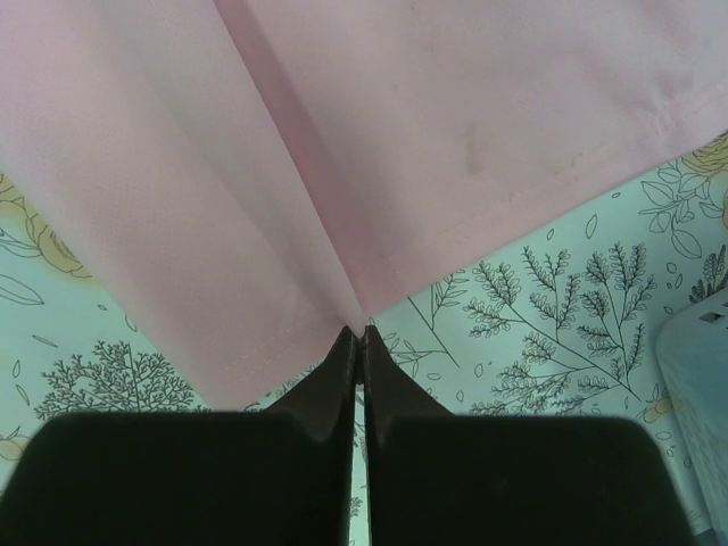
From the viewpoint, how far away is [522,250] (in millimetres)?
178

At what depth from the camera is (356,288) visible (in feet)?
0.573

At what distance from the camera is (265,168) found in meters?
0.151

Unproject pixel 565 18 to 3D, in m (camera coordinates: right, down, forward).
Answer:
(0.067, -0.086, 0.147)

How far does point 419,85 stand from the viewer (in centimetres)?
14.9

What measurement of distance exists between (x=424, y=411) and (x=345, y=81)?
111 millimetres

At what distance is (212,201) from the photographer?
0.153 meters

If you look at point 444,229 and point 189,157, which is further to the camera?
point 444,229

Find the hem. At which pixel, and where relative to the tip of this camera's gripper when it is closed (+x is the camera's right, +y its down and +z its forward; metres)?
(284, 205), offset (-0.027, -0.045, 0.008)

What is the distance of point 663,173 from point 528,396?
111mm

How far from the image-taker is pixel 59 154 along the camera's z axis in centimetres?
14.1

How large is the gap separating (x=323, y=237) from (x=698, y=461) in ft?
0.688

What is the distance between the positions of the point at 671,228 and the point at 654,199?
0.056 feet

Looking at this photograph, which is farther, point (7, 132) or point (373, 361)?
point (7, 132)

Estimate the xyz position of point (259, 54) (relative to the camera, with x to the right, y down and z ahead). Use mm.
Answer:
(-33, -70, 138)

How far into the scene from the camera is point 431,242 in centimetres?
17.1

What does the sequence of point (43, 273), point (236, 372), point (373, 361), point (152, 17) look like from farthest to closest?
point (236, 372), point (43, 273), point (152, 17), point (373, 361)

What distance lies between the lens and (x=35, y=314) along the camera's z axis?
0.525ft
